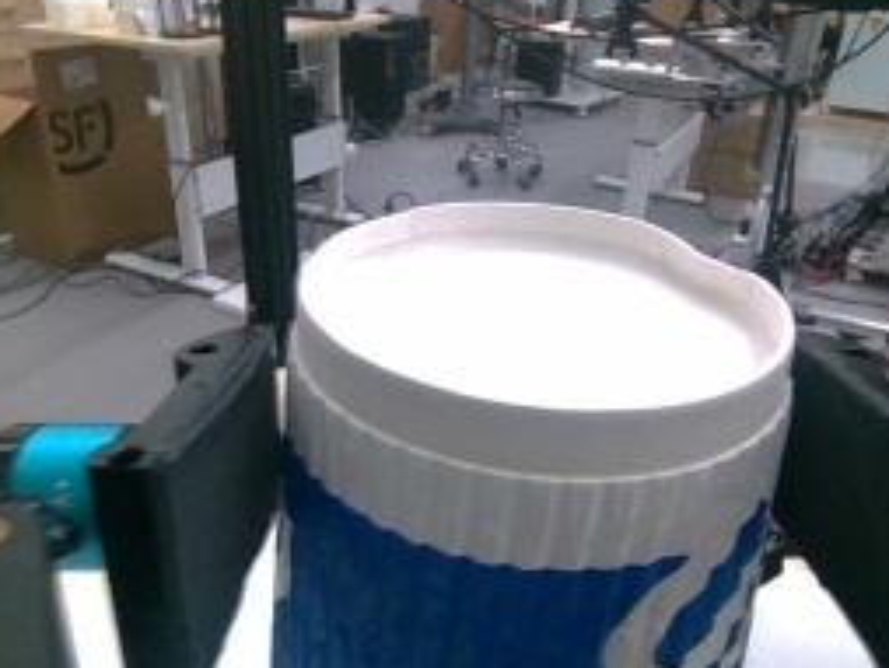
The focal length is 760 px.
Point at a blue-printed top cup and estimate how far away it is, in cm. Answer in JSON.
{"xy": [533, 526], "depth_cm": 7.2}
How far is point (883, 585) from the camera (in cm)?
7.7
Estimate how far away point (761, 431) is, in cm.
7.9
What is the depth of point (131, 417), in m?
1.742
